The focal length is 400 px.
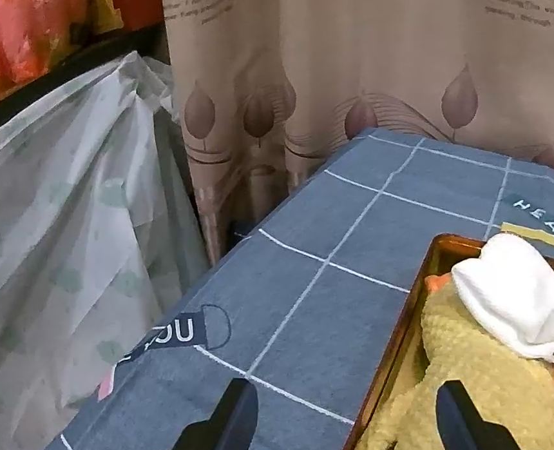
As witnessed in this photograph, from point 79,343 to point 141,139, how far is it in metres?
0.370

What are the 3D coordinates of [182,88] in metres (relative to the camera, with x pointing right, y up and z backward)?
(-0.145, 0.205, -0.557)

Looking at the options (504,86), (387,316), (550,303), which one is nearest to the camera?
(550,303)

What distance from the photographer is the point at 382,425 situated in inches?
6.97

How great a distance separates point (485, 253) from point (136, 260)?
1.837ft

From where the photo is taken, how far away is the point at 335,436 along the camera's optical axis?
0.223 meters

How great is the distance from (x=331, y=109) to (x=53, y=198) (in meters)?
0.466

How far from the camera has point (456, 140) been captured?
20.19 inches

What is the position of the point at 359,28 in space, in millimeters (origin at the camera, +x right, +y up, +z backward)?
(102, 278, -498)

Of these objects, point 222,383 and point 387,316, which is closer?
point 222,383

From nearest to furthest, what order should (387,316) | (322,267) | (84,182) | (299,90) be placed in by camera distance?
1. (387,316)
2. (322,267)
3. (299,90)
4. (84,182)

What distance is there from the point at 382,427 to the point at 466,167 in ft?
1.247

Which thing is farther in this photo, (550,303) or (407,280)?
(407,280)

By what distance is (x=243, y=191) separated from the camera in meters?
0.771

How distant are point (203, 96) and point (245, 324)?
1.294 feet

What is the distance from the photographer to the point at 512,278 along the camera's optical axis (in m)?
0.204

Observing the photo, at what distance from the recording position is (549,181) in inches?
16.31

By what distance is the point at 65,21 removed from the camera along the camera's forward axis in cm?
55.1

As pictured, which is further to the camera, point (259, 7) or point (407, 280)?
point (259, 7)

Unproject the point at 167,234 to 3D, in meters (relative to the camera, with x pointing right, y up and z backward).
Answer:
(-0.216, -0.014, -0.761)

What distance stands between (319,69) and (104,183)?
392 mm

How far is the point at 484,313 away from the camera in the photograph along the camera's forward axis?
0.198 meters

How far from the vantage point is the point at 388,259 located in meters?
0.346
